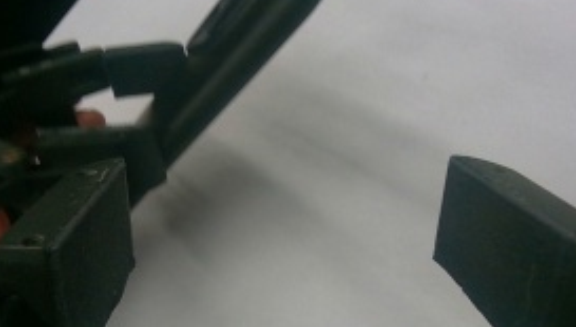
What depth does the camera see the point at (41, 226) at, in centimetres? Roughly is fine.
Answer: I'd say 7 centimetres.
Where along the depth axis is the point at (296, 167), counting from the camera, in centimetres? Roughly is fine.
Answer: I'd estimate 24 centimetres.
Judging by depth only, is the point at (279, 226) nearer to the viewer than the point at (77, 36)? Yes or no?
Answer: Yes
I want to know how far the point at (182, 17) is from the camera. [centimetres] Roughly is fine.
Answer: Looks like 37 centimetres.
Give me the depth of the point at (163, 214). [centimetres] Roughly is fine.
Answer: Around 27 centimetres.
